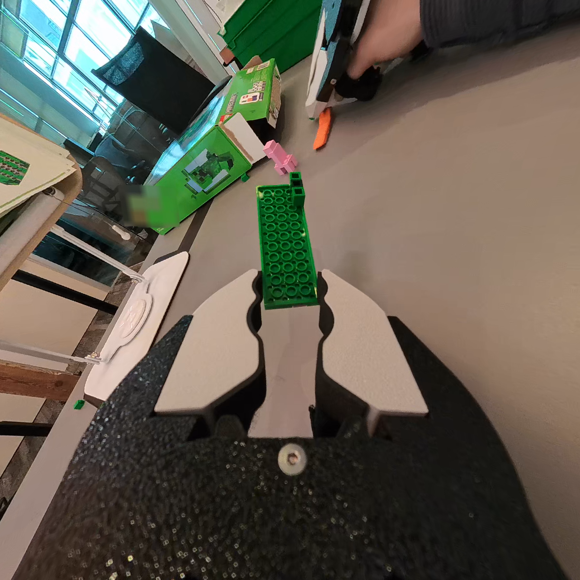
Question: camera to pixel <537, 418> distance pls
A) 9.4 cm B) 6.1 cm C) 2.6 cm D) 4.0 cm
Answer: A

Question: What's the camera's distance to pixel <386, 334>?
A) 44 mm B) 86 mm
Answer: B

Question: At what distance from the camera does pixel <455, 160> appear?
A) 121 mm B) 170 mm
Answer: B

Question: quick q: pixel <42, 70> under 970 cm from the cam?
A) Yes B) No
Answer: A

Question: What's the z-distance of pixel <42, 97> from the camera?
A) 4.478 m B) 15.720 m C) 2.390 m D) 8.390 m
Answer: A

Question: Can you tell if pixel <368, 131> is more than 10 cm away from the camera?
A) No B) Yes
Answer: B

